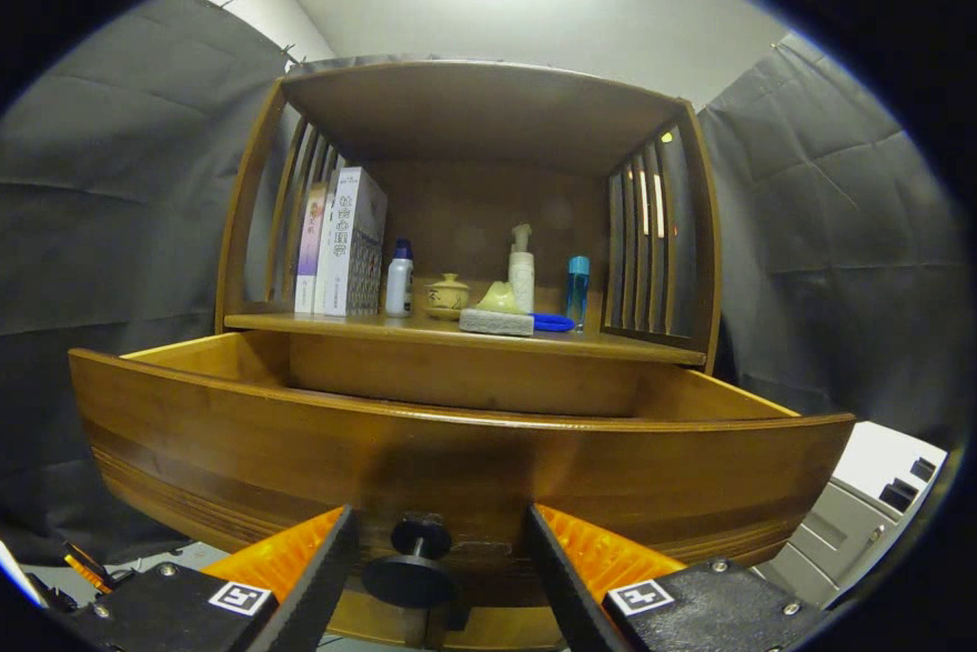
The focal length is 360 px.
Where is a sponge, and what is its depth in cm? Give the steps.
Pixel: (499, 323)
Opposite edges: (459, 318), (533, 327)
Span in the image = sqrt((533 - 459)^2 + (327 - 318)^2) = 75 px
True span ≈ 7.1 cm
Depth = focal length * true span / span in the image = 360 * 7.1 / 75 = 34.1 cm
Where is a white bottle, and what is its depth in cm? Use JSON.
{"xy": [400, 268], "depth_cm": 53.8}
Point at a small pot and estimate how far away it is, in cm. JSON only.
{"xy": [449, 292], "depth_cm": 54.9}
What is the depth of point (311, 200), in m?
0.49
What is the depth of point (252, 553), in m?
0.09
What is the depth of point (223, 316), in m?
0.35
